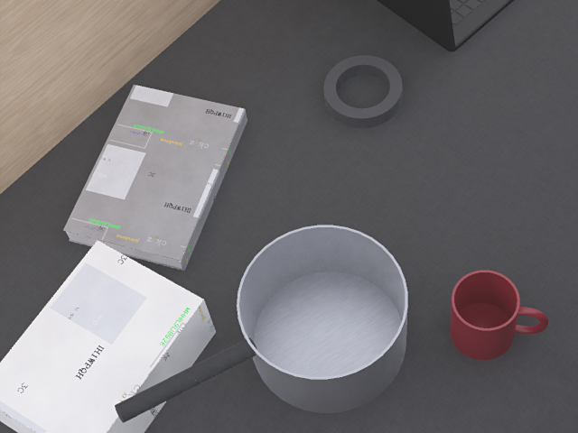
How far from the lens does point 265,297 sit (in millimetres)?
1440

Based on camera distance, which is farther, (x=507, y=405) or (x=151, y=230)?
(x=151, y=230)

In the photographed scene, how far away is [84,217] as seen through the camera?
151.8 centimetres

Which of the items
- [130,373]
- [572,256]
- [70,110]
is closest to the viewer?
[130,373]

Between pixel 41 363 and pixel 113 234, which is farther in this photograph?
pixel 113 234

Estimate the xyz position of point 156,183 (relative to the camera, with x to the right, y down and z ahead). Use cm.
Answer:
(-17.8, -4.4, 153.4)

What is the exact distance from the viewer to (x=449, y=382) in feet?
4.529

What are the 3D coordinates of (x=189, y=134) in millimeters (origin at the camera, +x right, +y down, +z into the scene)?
(-138, -113, 1570)

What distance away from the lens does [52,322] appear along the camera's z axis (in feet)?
4.489

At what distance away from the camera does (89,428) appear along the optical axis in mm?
1295

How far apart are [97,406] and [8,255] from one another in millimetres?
321

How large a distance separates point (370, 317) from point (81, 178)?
1.502 ft

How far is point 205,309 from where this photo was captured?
138.3 centimetres

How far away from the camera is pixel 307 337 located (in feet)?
4.674

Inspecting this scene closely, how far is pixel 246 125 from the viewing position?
5.259ft

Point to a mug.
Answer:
[488, 310]

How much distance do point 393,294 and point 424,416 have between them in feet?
0.508

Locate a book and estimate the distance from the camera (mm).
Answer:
(157,176), 1540 mm

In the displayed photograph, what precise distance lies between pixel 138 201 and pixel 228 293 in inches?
7.06
